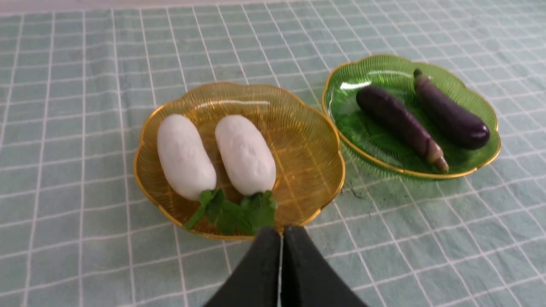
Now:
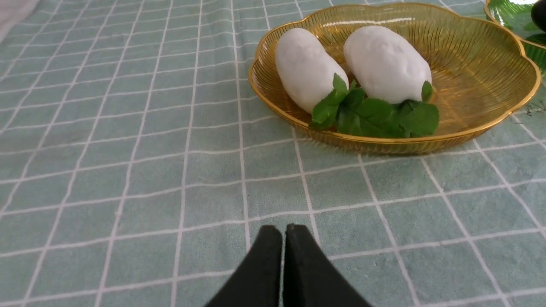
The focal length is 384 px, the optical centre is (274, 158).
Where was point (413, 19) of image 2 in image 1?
[270, 102]
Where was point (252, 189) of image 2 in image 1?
[138, 274]
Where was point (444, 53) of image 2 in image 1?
[292, 130]
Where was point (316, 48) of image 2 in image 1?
[191, 146]
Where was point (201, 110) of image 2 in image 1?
[91, 188]
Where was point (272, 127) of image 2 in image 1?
[155, 208]
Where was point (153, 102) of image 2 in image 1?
[44, 179]
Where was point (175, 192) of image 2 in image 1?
[73, 280]
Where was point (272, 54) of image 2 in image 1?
[154, 138]
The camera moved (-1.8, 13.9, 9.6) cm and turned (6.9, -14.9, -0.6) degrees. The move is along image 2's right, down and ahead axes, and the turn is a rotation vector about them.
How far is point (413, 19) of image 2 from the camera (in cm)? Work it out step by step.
Same point in image 1: (270, 102)
Lens distortion: small
With the camera's turn undone = (270, 102) rotated by (-6.9, 14.9, 0.6) degrees = (372, 148)
Disparity in y = 148 - 19 = 129 px
Pixels from centre = 148 - 158 = -10 px
Depth = (focal length * move down - pixels from centre * move ahead) / disparity = (384 * 13.9 - (-10) * 9.6) / 129 = (5337.6 - (-96)) / 129 = 5433.6 / 129 = 42.1 cm
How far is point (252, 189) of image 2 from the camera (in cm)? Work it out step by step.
Same point in image 1: (138, 274)
Lens distortion: small
With the camera's turn undone = (138, 274) rotated by (-6.9, 14.9, 0.6) degrees = (238, 318)
Disparity in y = 318 - 189 = 129 px
Pixels from centre = 318 - 158 = 160 px
Depth = (focal length * move down - pixels from centre * move ahead) / disparity = (384 * 13.9 - 160 * 9.6) / 129 = (5337.6 - 1536) / 129 = 3801.6 / 129 = 29.5 cm
